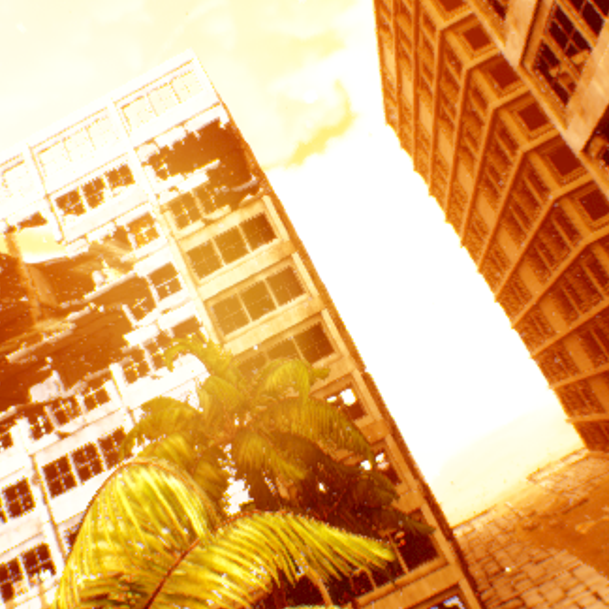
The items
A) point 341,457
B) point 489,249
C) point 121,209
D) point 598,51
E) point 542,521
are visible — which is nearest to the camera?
point 598,51

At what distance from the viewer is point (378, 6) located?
44178 millimetres

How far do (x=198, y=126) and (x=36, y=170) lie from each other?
866 centimetres

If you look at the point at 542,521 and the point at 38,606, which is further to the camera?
the point at 542,521

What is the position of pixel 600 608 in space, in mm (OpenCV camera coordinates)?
(10461, 10697, 21656)

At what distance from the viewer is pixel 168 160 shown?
32877mm

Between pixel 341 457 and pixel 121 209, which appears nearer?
pixel 341 457

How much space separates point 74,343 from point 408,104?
1306 inches

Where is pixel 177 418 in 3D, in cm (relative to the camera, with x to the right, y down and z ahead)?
(-297, 263, 1417)

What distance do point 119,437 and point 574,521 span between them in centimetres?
2538

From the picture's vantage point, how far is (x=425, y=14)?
118ft

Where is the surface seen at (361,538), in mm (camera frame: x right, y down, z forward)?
(517, 2112, 5536)

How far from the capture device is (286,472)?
11.6m

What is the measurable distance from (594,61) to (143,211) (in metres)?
21.7

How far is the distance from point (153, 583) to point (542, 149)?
3210cm

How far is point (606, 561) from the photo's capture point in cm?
2630

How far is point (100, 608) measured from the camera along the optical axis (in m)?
31.1

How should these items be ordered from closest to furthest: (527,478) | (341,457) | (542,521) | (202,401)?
(202,401)
(341,457)
(542,521)
(527,478)

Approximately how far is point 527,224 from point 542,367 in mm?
19715

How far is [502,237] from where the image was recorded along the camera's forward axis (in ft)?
146

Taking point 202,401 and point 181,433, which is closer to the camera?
point 202,401

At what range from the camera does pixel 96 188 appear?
32166 mm

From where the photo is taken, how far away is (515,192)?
121ft
